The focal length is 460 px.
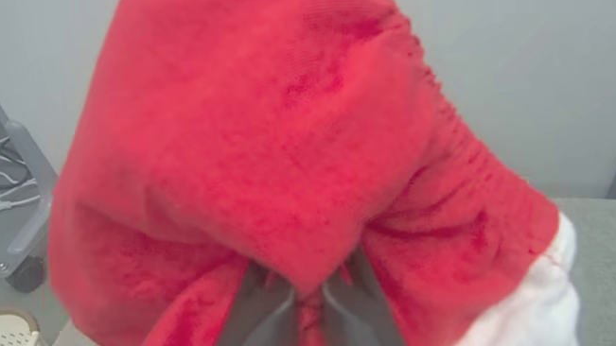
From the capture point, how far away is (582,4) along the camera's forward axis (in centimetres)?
45.5

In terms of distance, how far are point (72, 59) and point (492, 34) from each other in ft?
1.814

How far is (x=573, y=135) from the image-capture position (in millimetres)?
553

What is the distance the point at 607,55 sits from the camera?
0.481 meters

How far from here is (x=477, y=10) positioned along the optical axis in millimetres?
484

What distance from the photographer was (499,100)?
0.546m

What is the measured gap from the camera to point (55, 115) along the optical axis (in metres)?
0.750

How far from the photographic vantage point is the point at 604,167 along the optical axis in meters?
0.573

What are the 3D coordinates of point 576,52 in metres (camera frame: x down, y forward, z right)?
(-0.128, 0.487, 0.284)

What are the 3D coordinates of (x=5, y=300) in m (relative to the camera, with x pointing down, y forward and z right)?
(0.225, 0.806, -0.534)

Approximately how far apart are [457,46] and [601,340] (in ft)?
1.188

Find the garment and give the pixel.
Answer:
(279,114)

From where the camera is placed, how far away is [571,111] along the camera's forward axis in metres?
0.532

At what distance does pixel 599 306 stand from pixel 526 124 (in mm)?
351
